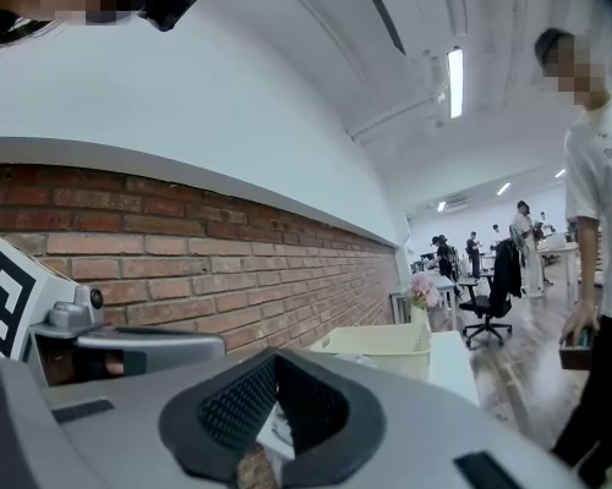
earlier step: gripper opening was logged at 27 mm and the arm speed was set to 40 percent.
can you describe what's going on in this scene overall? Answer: a gripper is held over a white table next to a wall, with a pale yellow basket and some pink flowers nearby. a person in a white shirt stands on the right holding something. behind them is a big bright room with an office chair, desks and several other people.
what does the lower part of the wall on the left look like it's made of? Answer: reddish-brown bricks
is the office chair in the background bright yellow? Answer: no, the office chair is black.
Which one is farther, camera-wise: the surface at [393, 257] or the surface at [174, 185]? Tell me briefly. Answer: That would be the surface at [393, 257].
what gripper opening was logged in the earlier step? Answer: the gripper opening was logged at 27 mm.
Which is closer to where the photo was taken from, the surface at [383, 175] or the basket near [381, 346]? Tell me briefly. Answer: That would be the basket near [381, 346].
